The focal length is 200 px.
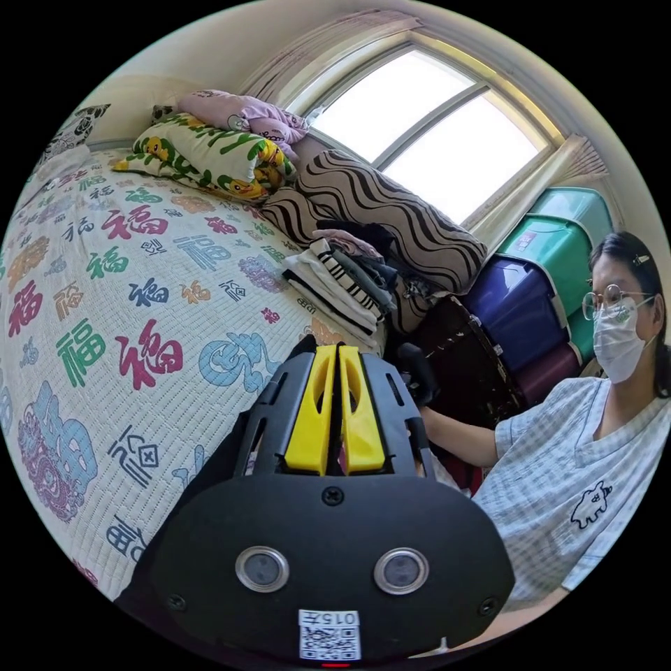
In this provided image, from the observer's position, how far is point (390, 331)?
1.07 m

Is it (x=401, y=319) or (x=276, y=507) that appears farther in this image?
(x=401, y=319)

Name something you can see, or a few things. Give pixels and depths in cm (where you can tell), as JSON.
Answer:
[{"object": "person", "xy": [580, 475]}, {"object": "striped cushion", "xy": [391, 217], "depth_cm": 84.5}]

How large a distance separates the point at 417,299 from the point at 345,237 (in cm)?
55.4

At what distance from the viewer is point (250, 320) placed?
17.82 inches

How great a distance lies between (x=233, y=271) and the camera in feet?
1.67

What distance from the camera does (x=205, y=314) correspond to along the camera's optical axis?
0.37 meters

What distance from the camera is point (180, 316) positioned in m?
0.33

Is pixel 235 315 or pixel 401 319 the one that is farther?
pixel 401 319

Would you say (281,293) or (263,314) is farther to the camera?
(281,293)

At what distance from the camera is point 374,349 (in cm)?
80.5

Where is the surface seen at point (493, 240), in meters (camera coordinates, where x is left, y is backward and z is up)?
(-0.907, -0.826, 0.591)

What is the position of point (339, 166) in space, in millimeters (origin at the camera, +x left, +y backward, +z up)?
(-8, -814, 964)

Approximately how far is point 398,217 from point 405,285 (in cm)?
35.8

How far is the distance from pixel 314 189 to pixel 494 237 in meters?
1.07

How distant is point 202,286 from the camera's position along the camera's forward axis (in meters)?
0.40

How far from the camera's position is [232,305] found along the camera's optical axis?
438mm

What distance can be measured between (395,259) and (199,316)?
3.067 feet
